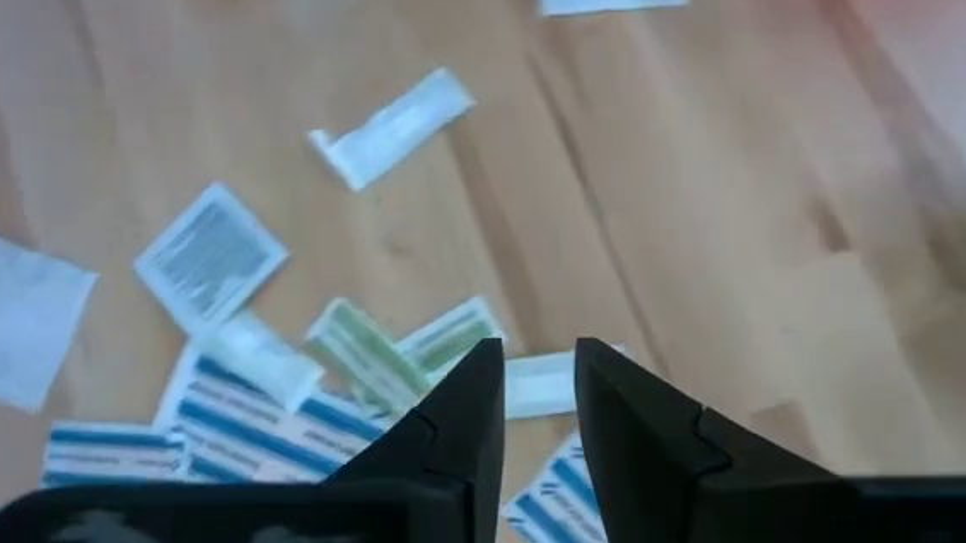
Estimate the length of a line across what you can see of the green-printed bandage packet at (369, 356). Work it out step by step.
Actual size ≈ 2.2 cm
Opposite edges: (347, 379), (388, 338)
Size in the image = √((388 - 347)² + (379 - 338)²) = 58 px
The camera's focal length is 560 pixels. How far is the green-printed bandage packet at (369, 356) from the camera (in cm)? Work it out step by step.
Distance from the camera = focal length × actual size / size in the image = 560 × 2.2 / 58 = 21.2 cm
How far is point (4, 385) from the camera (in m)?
0.222
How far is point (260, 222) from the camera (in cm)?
22.5
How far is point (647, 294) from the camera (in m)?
0.213
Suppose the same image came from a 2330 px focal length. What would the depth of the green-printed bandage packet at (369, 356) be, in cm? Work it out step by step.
Distance from the camera = focal length × actual size / size in the image = 2330 × 2.2 / 58 = 88.4 cm
